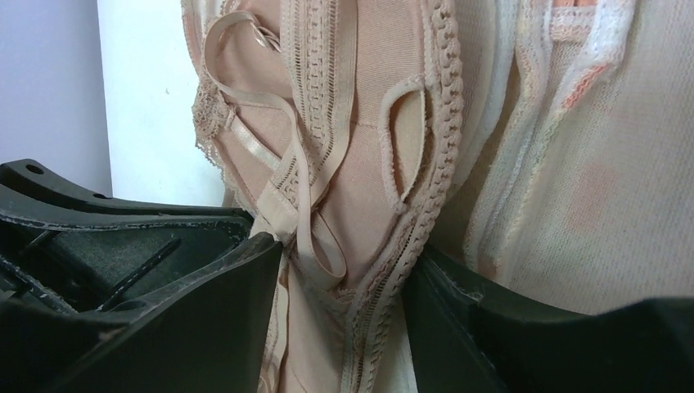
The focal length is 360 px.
real distance the spot at (403, 74) to the spot at (32, 29): 22.2 inches.
distance from camera to the spot at (101, 152): 21.1 inches.
Euclidean the spot at (254, 333)–the spot at (648, 17): 5.6 inches.
depth at the spot at (648, 17): 3.6 inches.
